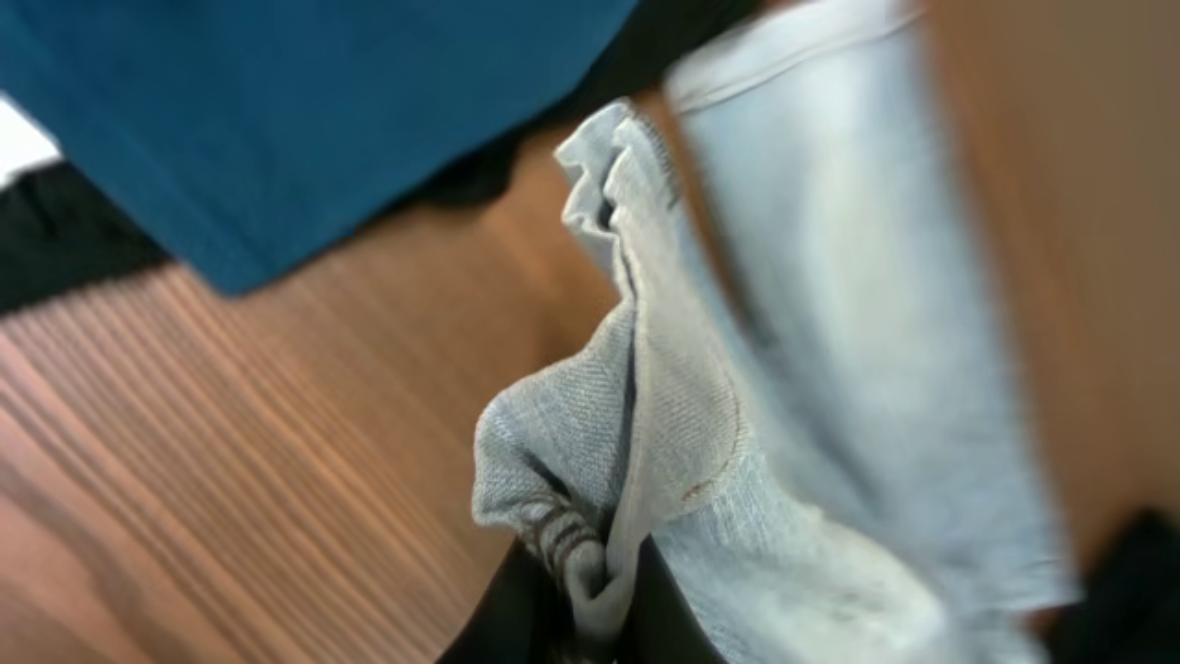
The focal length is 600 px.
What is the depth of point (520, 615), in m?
0.06
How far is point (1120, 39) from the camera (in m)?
0.40
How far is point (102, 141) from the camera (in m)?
0.24
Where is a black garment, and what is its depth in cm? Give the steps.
Position in the image: (76, 246)
Edges: (46, 166), (84, 285)
Span in the image = sqrt((84 - 46)^2 + (285 - 166)^2) = 125 px
Physical span ≈ 5.0 cm
Depth = focal length * physical span / span in the image = 600 * 5.0 / 125 = 24.0 cm
